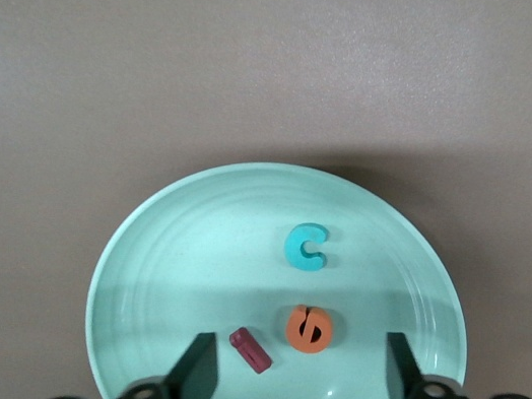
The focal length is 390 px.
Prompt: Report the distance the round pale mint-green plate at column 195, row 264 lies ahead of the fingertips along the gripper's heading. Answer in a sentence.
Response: Ignoring sideways offset, the round pale mint-green plate at column 195, row 264 is ahead of the fingertips along the gripper's pointing direction by 0.054 m.

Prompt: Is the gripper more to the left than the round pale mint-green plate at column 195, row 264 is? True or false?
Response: False

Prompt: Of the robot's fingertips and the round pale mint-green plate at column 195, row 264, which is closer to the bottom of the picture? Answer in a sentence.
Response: The robot's fingertips are closer to the bottom edge than the round pale mint-green plate at column 195, row 264.

